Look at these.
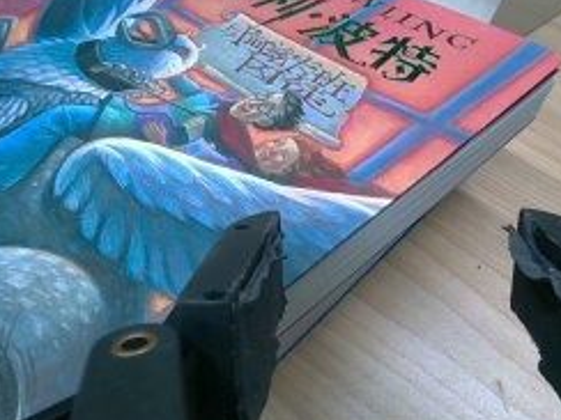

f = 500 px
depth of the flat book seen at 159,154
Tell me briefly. Its depth is about 14.4 cm.
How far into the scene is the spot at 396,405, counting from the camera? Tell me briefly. 14.7 cm from the camera.
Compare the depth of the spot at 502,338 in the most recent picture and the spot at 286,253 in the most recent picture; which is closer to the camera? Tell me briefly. Closer: the spot at 286,253 in the most recent picture
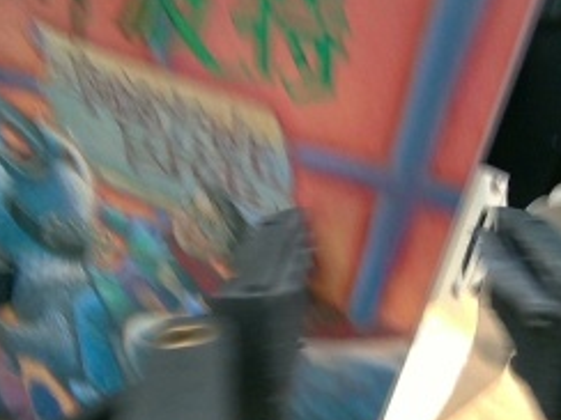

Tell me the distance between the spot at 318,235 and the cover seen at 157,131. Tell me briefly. They're about 4.5 cm apart.
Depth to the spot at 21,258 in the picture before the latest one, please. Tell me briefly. Depth: 12.4 cm.
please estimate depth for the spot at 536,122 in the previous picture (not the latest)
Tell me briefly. Approximately 23.1 cm.
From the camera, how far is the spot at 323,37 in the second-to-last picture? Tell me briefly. Somewhere near 17.9 cm.
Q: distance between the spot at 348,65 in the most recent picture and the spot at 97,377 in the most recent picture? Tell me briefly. Around 12.7 cm.
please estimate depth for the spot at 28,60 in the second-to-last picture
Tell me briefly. The camera is 17.3 cm from the spot at 28,60 in the second-to-last picture.
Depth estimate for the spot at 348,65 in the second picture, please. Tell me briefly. Depth: 9.6 cm.
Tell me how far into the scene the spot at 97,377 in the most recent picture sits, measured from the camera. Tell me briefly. It's 16.5 cm away.
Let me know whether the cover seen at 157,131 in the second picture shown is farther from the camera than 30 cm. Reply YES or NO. NO
